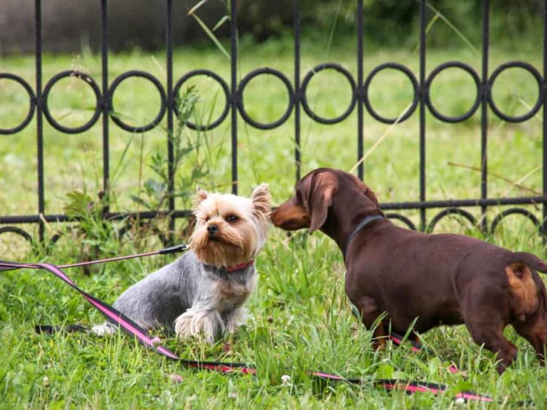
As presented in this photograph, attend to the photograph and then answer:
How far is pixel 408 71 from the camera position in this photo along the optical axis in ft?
29.5

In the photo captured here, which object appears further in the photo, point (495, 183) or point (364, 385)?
point (495, 183)

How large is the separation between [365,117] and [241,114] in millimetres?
10284

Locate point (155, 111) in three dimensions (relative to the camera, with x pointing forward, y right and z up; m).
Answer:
(17.96, -1.30, 1.02)

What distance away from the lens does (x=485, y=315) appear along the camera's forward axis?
5635 millimetres

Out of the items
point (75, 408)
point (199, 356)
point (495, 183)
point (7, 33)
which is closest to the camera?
point (75, 408)

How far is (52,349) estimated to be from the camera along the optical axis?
6.59 meters

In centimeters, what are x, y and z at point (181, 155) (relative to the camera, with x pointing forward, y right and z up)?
(885, -50, 27)

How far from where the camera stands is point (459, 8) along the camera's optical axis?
2709 centimetres

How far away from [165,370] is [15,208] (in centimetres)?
521

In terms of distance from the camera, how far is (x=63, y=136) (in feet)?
52.7

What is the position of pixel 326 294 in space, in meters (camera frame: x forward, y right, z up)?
(7.94, 0.26, -0.43)

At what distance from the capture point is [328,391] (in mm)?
5847

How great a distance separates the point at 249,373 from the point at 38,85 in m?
3.19

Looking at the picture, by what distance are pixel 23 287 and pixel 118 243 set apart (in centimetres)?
102

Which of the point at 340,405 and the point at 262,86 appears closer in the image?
the point at 340,405

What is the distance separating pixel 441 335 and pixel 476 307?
1.23 meters

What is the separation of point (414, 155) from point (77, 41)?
41.1 ft

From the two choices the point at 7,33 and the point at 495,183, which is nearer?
the point at 495,183

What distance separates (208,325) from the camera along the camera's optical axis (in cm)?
697

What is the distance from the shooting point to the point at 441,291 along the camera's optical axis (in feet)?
19.5

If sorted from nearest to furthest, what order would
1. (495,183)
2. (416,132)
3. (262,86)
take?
(495,183)
(416,132)
(262,86)

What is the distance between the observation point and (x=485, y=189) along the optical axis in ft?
31.1
